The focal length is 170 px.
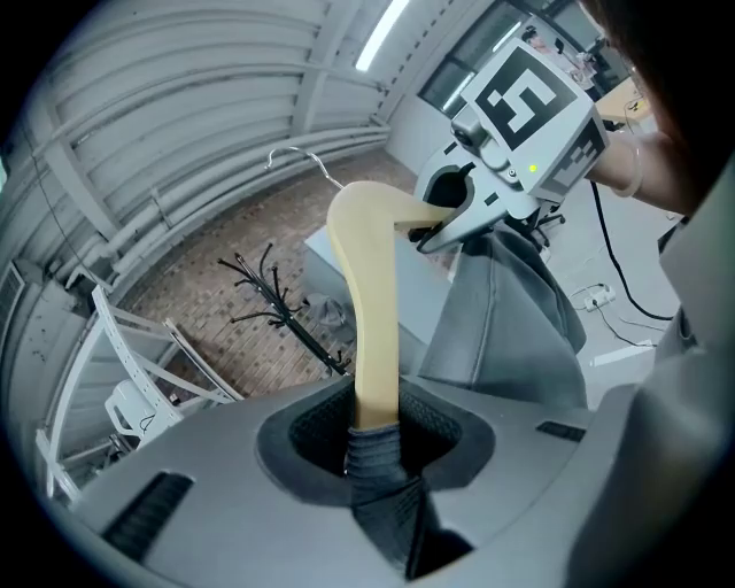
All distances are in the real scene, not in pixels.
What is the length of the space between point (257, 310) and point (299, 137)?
1630 mm

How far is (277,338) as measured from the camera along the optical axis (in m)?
1.089

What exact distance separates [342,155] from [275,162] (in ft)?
4.274

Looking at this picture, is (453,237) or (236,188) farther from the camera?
(236,188)

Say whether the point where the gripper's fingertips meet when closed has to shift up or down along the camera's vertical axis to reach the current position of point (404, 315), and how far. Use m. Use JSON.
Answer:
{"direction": "down", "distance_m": 0.057}

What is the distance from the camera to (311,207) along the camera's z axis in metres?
1.611

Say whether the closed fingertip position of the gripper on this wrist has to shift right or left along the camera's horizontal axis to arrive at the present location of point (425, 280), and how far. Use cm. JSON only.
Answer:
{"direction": "right", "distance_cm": 32.1}

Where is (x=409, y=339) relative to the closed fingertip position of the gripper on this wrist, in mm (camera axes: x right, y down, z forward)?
(192, 183, 735)

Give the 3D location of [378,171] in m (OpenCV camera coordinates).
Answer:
(0.138, -1.937, 2.437)

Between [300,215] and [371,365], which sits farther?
[300,215]

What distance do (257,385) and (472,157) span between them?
1351mm

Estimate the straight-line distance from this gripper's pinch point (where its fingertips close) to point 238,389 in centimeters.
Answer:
126.2

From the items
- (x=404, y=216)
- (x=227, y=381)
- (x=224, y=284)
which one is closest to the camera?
(x=404, y=216)

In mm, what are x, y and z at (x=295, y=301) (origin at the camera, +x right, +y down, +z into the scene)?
(-554, 66, 1236)

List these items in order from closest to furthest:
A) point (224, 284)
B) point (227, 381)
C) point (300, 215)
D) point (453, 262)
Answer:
point (227, 381), point (224, 284), point (300, 215), point (453, 262)

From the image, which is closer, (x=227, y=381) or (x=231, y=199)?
(x=227, y=381)

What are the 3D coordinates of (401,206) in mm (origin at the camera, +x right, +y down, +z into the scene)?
(27, -75, 139)

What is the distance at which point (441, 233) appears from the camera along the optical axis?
0.152m

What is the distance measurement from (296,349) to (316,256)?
27.89 inches

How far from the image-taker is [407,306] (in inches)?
33.69

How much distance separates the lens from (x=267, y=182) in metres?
1.395

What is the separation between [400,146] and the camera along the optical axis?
2.691m

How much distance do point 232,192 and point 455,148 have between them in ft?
5.531

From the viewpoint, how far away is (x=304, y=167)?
5.593 feet

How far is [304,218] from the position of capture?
152.6cm

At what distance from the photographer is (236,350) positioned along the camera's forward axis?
0.937 m

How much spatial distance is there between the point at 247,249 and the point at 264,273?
0.860 ft
